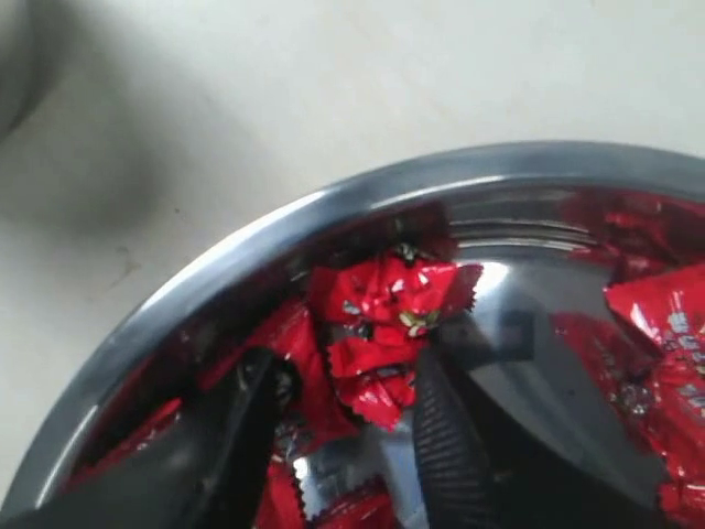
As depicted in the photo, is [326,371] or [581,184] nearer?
[581,184]

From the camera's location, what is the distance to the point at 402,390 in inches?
4.99

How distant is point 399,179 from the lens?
100 mm

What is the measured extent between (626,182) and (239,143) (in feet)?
0.292

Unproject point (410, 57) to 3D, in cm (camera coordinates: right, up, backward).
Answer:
(1.5, 4.7, -13.8)

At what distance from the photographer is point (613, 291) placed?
137 millimetres

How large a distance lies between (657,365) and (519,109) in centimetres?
6.9

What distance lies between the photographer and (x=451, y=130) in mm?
140

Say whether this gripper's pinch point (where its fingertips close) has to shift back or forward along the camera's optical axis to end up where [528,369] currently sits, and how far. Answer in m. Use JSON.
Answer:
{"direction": "forward", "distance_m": 0.024}

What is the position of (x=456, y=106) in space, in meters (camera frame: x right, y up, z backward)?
(0.027, 0.035, -0.139)

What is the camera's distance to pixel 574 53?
0.138m

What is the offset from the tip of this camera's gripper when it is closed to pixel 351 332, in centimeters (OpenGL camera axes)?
(0.1, 1.1, -0.4)

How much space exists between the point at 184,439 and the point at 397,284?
5.8 cm

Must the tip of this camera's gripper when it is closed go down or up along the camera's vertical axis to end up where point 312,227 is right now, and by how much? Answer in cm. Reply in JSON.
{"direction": "up", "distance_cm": 3.5}

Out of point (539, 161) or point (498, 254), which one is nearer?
point (539, 161)

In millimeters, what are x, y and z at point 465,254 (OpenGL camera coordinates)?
(29, -3, -137)

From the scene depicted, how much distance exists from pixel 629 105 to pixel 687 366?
65 millimetres

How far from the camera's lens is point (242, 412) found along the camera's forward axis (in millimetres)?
87

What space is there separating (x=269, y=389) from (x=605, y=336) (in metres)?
0.089

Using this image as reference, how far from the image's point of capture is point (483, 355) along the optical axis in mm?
143

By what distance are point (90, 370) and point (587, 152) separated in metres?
0.101

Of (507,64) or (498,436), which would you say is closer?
(498,436)

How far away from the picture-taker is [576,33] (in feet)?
0.452

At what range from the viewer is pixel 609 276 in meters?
0.141

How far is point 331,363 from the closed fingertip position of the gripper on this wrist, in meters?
0.007
